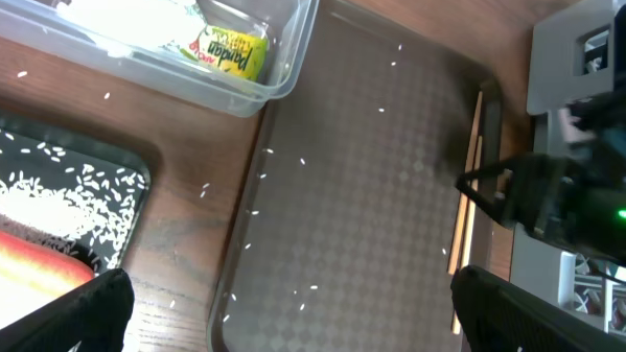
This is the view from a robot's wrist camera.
forward gap from the fingertips along the gripper's axis to the brown tray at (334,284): 0.185 m
TCP approach offset of the carrot: 0.119 m
side offset from the fingertips to the brown tray: right: 0.041 m
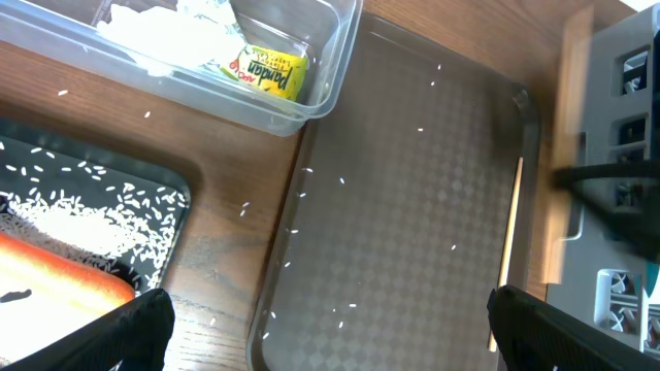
forward gap from the fingertips along the gripper's axis to the carrot: 0.118 m
side offset from the fingertips to the carrot: left: 0.195 m
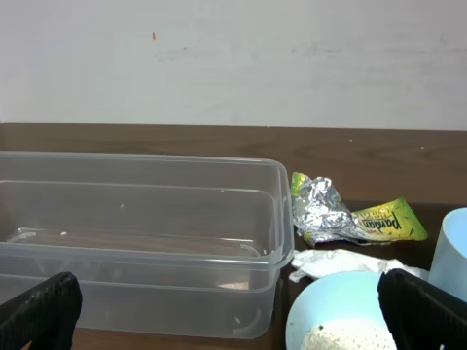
forward gap from the fingertips along the gripper's axis to the white napkin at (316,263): 0.145 m
side offset from the fingertips to the bowl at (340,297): right: 0.084 m
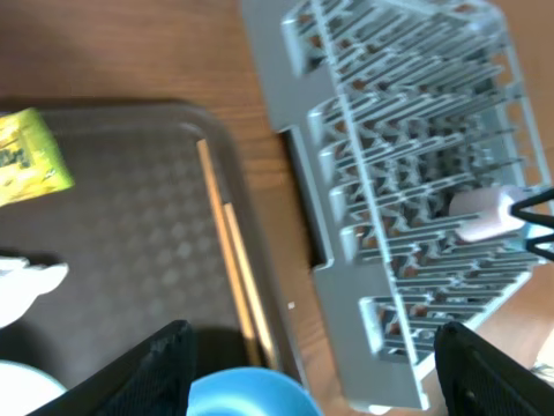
forward gap from the fingertips along the gripper's axis to the light-blue cup: 0.136 m
side offset from the fingertips to the light-blue cup: left: 0.057 m
